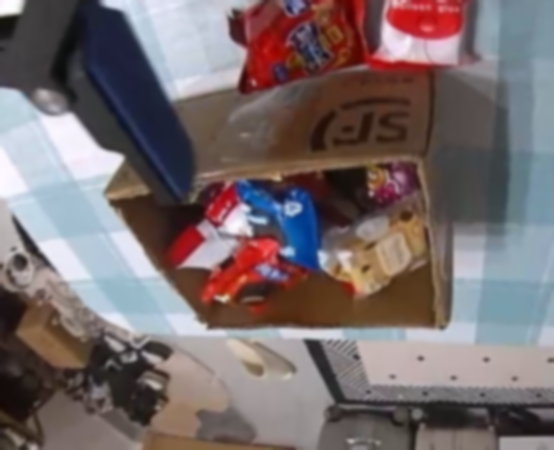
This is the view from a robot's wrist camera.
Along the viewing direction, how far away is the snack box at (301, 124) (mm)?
Roughly 277 mm.
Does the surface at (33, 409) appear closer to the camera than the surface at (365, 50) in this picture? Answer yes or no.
No.
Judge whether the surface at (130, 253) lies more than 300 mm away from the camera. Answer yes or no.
Yes.
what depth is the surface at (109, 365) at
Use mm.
It's about 1650 mm away.
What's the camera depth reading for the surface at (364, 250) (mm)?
I'd say 309 mm.
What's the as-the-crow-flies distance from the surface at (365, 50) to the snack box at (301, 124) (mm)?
Somewhere around 69 mm.
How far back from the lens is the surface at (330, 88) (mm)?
Roughly 300 mm.
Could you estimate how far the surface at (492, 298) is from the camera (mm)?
Roughly 441 mm.
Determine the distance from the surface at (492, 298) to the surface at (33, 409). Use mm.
About 1824 mm apart.
